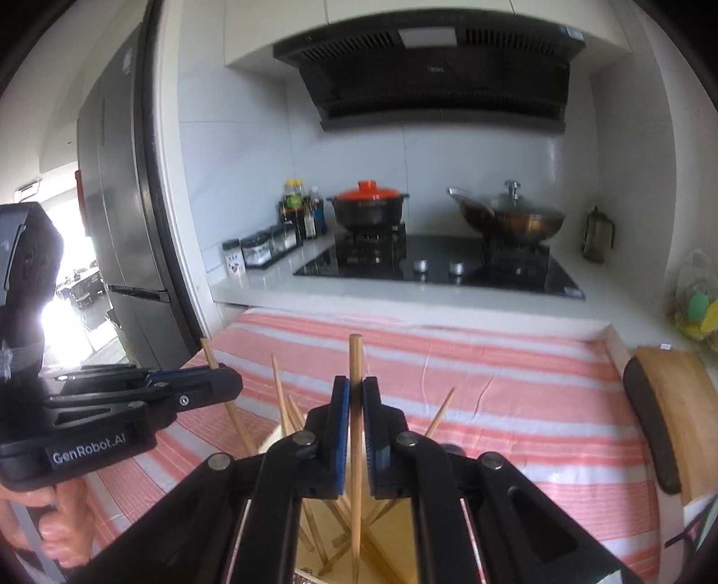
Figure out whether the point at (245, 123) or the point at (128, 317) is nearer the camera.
Closer: the point at (245, 123)
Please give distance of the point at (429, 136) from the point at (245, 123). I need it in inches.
Close to 25.7 inches.
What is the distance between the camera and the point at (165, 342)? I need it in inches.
It's roughly 36.6 inches from the lens.
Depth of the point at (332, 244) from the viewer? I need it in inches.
Estimated at 37.5 inches.
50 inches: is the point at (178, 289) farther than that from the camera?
no
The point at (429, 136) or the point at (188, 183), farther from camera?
That would be the point at (429, 136).
